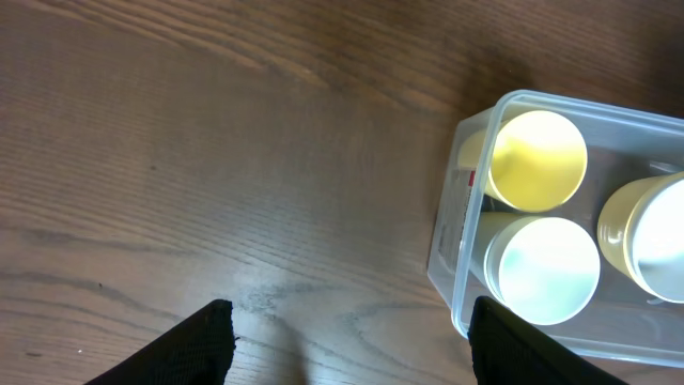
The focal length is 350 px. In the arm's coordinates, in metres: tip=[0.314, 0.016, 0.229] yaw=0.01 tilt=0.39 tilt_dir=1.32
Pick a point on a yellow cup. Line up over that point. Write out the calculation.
Yellow cup: at (538, 169)
Spot straight below the gripper: (316, 208)
Error right in the picture ≈ 0.187 m
Error up in the picture ≈ 0.039 m
Picture right, in the arm's axes = (cos(yaw), sin(yaw)) = (cos(0.01), sin(0.01)) = (1.000, 0.010)
Picture up, in the arm's axes = (-sin(yaw), cos(yaw)) = (-0.010, 1.000)
Move = error right * picture right + error up * picture up = 0.187 * (1.000, 0.010) + 0.039 * (-0.010, 1.000) = (0.187, 0.041) m
Target = tip + move = (0.314, 0.016) + (0.187, 0.041) = (0.501, 0.057) m
Length of the move = sqrt(0.187^2 + 0.041^2) = 0.191 m
Already lined up (within 0.02 m)? 0.191 >= 0.02, so no
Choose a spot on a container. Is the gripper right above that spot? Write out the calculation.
Container: at (627, 326)
Spot straight below the gripper: (316, 208)
Error right in the picture ≈ 0.341 m
Error up in the picture ≈ -0.131 m
Picture right, in the arm's axes = (cos(yaw), sin(yaw)) = (cos(0.01), sin(0.01)) = (1.000, 0.010)
Picture up, in the arm's axes = (-sin(yaw), cos(yaw)) = (-0.010, 1.000)
Move = error right * picture right + error up * picture up = 0.341 * (1.000, 0.010) + (-0.131) * (-0.010, 1.000) = (0.342, -0.128) m
Target = tip + move = (0.314, 0.016) + (0.342, -0.128) = (0.656, -0.112) m
Length of the move = sqrt(0.342^2 + (-0.128)^2) = 0.365 m
Lined up (within 0.02 m)? 0.365 >= 0.02, so no
